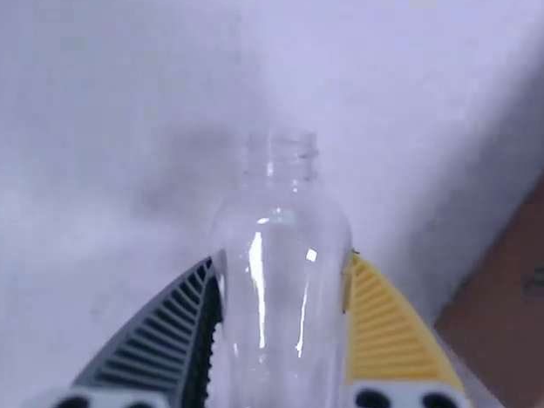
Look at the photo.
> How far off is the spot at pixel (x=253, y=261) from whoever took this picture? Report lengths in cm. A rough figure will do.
13 centimetres
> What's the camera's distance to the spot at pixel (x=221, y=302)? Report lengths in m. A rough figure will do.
0.13 metres
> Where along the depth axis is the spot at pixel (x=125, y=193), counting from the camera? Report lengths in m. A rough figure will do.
0.13 metres
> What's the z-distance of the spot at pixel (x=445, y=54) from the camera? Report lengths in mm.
133 millimetres
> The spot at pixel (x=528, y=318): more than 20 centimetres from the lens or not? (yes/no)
no
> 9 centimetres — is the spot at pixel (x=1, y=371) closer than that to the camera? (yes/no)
no
